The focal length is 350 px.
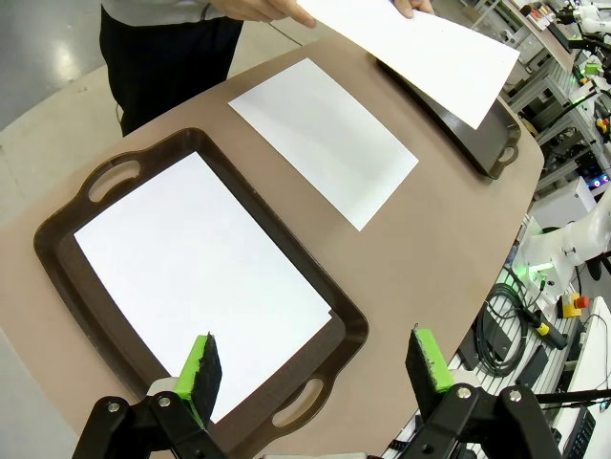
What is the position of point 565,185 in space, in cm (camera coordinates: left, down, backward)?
(-183.6, -30.2, -189.8)

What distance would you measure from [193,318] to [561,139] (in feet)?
9.65

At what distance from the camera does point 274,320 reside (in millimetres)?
438

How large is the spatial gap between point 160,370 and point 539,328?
2.972 feet

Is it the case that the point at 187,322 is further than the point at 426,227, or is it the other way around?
the point at 426,227

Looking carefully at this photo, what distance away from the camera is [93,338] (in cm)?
34.0

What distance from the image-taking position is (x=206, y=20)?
55.1cm

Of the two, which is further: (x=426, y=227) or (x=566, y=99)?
(x=566, y=99)

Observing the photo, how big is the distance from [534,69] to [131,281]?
14.193 ft

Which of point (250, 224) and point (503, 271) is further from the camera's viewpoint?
point (503, 271)

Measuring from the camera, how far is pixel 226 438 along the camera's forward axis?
366mm

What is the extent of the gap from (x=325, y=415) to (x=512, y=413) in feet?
1.29

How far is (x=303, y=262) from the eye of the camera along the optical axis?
1.527ft

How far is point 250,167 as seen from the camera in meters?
0.50

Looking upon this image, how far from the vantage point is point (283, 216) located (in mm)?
494

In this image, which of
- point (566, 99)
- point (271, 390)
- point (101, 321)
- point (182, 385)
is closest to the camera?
point (182, 385)

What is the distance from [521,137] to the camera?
0.81 meters

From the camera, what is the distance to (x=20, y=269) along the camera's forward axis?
13.63 inches

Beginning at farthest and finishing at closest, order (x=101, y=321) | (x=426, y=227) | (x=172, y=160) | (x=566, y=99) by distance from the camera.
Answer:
(x=566, y=99) → (x=426, y=227) → (x=172, y=160) → (x=101, y=321)

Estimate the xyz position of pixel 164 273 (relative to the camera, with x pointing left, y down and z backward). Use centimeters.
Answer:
(17.6, 5.8, -41.1)

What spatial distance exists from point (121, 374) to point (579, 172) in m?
2.66

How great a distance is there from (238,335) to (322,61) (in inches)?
20.86

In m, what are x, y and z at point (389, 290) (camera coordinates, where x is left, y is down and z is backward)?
(-0.133, 0.095, -0.511)
